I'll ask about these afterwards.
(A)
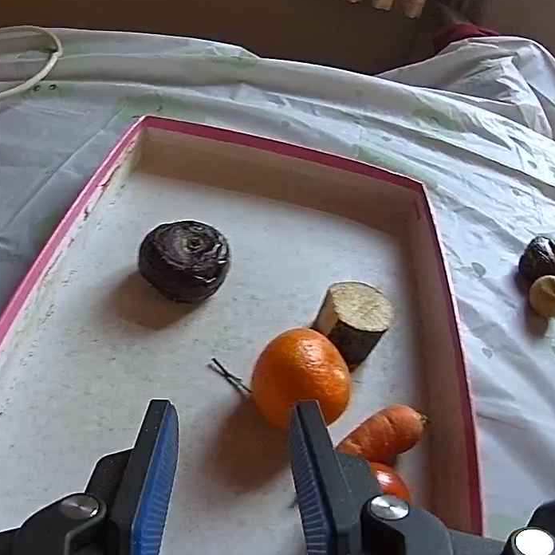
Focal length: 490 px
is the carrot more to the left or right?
Right.
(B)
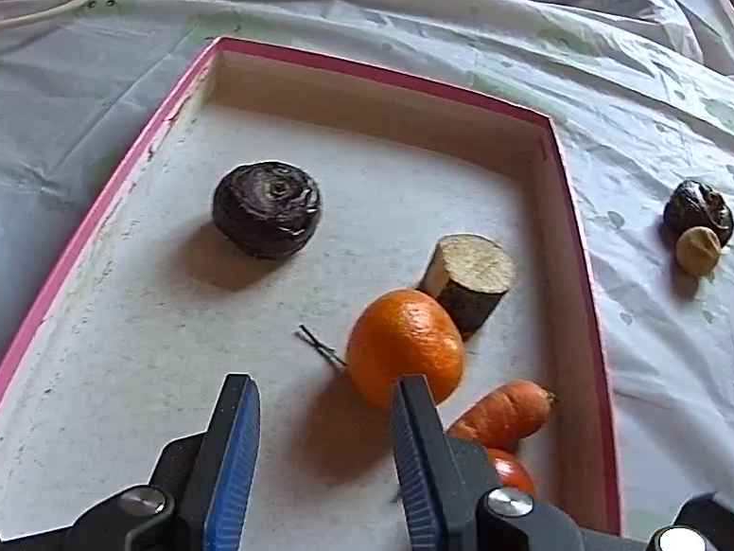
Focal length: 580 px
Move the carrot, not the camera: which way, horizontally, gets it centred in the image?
Left.
